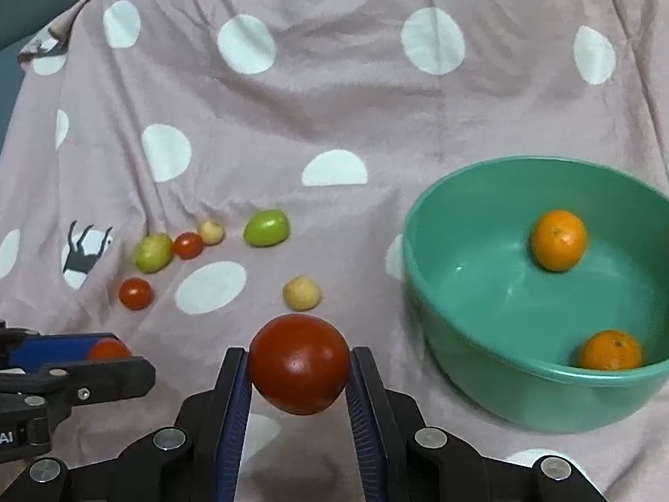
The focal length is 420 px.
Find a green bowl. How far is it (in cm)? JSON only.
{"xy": [504, 323], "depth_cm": 26.0}
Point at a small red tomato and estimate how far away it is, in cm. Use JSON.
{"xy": [299, 360], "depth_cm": 10.5}
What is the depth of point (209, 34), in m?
0.43
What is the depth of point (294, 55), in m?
0.42
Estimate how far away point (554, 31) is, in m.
0.35
